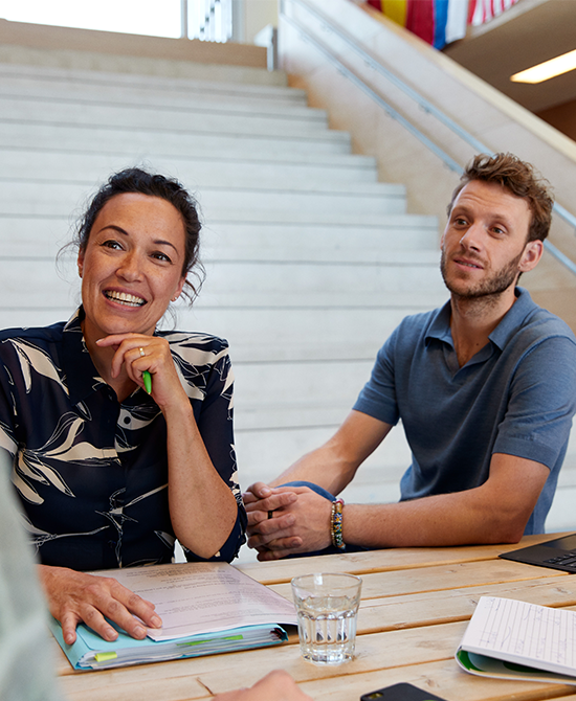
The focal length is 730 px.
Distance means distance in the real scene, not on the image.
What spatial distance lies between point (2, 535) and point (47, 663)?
5 centimetres

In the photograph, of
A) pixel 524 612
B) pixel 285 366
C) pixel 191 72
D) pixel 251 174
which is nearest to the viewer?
pixel 524 612

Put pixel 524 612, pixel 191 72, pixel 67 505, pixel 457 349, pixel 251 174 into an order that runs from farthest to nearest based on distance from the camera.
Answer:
1. pixel 191 72
2. pixel 251 174
3. pixel 457 349
4. pixel 67 505
5. pixel 524 612

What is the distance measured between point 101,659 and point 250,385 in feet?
5.92

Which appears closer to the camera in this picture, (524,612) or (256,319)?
(524,612)

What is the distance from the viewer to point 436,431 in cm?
157

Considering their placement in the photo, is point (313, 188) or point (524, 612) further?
point (313, 188)

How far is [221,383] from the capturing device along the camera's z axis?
4.13 feet

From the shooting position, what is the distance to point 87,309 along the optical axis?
121 centimetres

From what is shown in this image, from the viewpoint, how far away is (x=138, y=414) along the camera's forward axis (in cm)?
116

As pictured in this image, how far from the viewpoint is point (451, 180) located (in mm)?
3805

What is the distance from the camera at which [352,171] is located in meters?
4.24

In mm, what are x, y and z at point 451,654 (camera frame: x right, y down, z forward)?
(166, 307, 734)

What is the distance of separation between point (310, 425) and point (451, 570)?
52.2 inches

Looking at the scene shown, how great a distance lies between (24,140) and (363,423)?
2.73m

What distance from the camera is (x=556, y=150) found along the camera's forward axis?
9.93ft

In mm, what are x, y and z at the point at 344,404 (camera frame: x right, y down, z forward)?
(193, 186, 2510)

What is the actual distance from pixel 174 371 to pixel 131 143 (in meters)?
3.01

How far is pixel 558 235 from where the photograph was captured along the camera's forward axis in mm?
3047

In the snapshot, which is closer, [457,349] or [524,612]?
[524,612]

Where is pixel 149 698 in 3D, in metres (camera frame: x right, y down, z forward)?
(-0.12, 0.31, 0.64)

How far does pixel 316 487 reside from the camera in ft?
4.75

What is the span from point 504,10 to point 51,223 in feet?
10.2
